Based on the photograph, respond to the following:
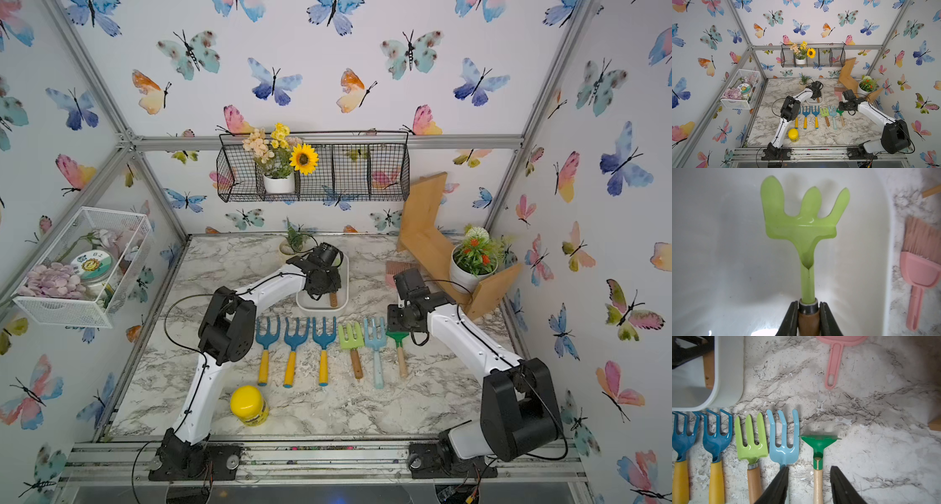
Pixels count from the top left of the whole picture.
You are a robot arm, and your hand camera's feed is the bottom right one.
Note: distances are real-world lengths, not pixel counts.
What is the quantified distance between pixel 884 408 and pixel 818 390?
128mm

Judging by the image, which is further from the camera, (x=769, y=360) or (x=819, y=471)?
(x=769, y=360)

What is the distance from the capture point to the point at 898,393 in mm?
173

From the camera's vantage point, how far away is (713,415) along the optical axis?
0.705 feet

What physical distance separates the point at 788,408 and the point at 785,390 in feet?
0.12

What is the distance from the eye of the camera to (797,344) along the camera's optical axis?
190mm

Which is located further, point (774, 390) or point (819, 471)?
point (774, 390)

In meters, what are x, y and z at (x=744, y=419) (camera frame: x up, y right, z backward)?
(0.000, -0.138, -0.208)

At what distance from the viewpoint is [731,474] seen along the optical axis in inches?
8.51

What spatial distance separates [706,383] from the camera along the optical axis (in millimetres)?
192

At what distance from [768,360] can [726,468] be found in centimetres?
24.6

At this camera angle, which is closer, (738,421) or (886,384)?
(886,384)

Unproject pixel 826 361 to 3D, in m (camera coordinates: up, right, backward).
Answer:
(0.106, 0.038, -0.185)

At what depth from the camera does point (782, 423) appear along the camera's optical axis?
19.4 centimetres

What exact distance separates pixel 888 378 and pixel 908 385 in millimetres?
36

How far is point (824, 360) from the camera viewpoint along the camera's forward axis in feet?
0.61

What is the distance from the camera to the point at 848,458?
7.35 inches
